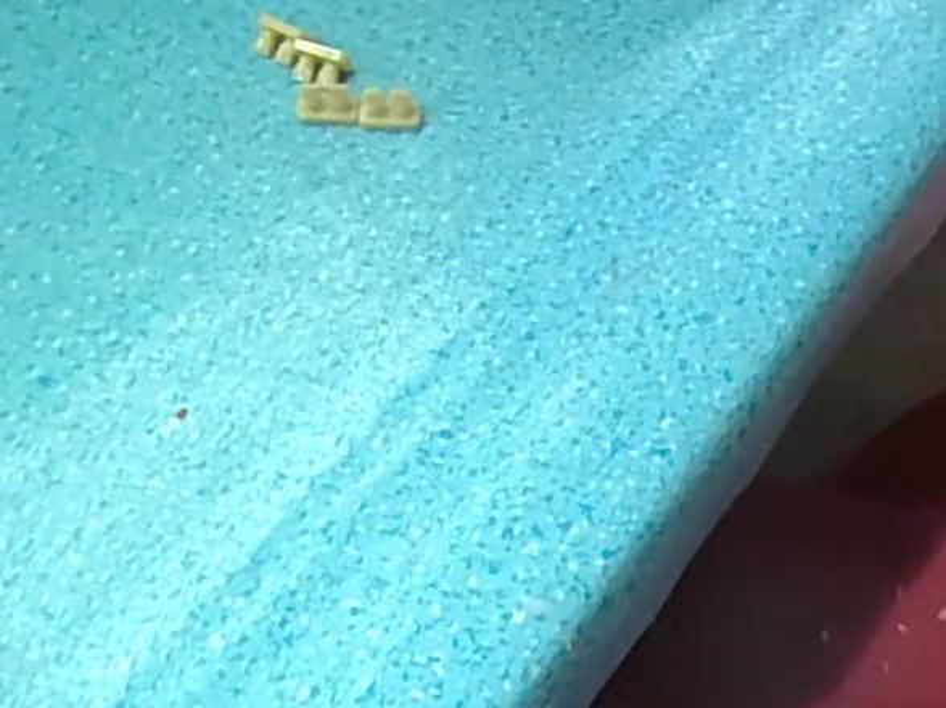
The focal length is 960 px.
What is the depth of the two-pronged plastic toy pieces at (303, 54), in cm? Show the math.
Edges: (258, 23), (352, 71)
Physical size ≈ 3.1 cm
Size in pixels = √((352 − 258)² + (71 − 23)²) = 106 px
Depth = focal length × physical size / size in pixels = 960 × 3.1 / 106 = 28.1 cm
